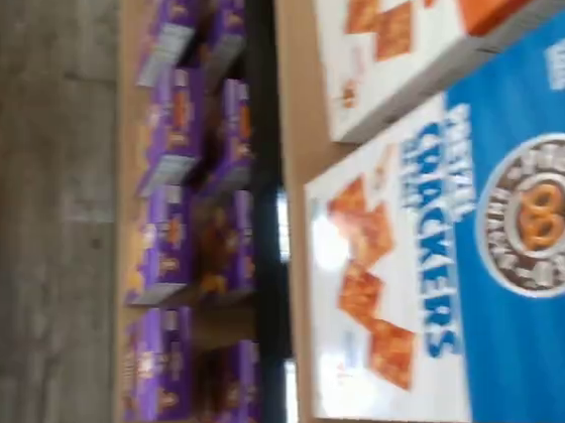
[request] Looking at this photo, what's the depth of the point at (470, 116)? Reply in plain English.
[reply] 25.1 centimetres.
[request] Looking at this photo, what's the depth of the point at (280, 421)? Reply in plain English.
[reply] 37.0 centimetres.
[request] Looking at this photo, what's the depth of the point at (338, 325)? Reply in plain English.
[reply] 32.7 centimetres.
